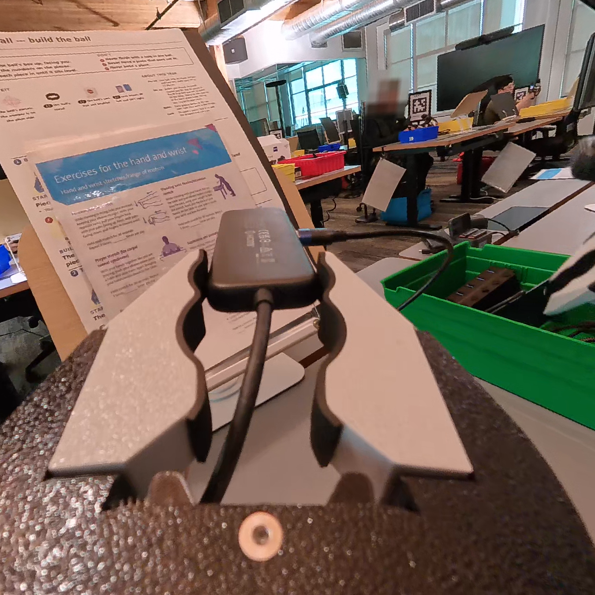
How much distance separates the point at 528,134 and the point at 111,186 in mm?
5181

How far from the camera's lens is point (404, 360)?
88 millimetres

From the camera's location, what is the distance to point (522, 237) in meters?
0.924

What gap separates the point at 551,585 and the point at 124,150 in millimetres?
454

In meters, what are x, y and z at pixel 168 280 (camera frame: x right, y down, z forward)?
(-0.042, -0.006, 0.111)

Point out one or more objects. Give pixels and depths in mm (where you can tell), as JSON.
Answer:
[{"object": "green bin", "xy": [527, 368], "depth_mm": 414}, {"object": "dark grey USB hub", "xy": [260, 249], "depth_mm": 141}, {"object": "leaning instruction board", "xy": [115, 144], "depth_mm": 379}, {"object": "black cable", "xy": [381, 233]}]

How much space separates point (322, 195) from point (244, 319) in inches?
78.34

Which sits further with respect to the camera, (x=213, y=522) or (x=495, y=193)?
(x=495, y=193)

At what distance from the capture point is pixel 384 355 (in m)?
0.089

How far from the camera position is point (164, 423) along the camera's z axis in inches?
2.66

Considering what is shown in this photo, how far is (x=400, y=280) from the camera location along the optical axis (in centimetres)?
56.3

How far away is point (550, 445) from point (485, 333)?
12.3cm

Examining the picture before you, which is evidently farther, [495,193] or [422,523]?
[495,193]

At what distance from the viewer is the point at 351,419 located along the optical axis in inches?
2.86

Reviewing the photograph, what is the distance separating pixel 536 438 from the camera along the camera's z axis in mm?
388

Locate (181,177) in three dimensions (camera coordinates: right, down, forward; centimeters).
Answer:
(-14.0, -14.4, 41.0)

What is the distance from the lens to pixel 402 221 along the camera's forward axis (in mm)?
3669
